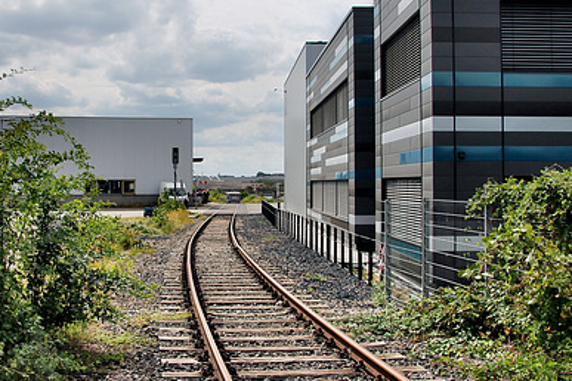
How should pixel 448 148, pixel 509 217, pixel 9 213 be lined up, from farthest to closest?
pixel 448 148 > pixel 509 217 > pixel 9 213

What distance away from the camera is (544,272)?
7.30 m

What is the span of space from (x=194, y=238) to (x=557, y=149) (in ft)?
48.2

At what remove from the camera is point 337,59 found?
25.3m

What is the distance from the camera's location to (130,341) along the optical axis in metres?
8.17

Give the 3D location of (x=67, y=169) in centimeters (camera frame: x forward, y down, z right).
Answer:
(6326, -216, -2231)

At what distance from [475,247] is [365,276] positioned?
16.5 ft

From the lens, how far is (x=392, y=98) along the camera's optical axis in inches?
647

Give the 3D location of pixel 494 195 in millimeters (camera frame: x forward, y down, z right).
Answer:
(8455, 60, 2609)

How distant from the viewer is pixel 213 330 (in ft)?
29.3

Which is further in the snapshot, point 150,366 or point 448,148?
point 448,148

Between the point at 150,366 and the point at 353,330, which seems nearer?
the point at 150,366

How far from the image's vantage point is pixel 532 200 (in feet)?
25.3

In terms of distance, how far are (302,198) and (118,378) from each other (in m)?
31.1

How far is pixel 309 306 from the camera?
430 inches

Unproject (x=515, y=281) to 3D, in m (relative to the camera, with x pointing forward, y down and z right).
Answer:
(8.01, 1.07, 2.69)

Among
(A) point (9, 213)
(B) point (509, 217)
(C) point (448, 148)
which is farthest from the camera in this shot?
(C) point (448, 148)

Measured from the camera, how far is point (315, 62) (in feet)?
108

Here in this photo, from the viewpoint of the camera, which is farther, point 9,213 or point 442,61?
point 442,61

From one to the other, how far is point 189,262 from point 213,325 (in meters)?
7.57

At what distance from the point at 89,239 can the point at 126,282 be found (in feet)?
2.51

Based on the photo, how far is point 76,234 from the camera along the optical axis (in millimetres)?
7464

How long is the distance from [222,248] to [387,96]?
26.3 feet
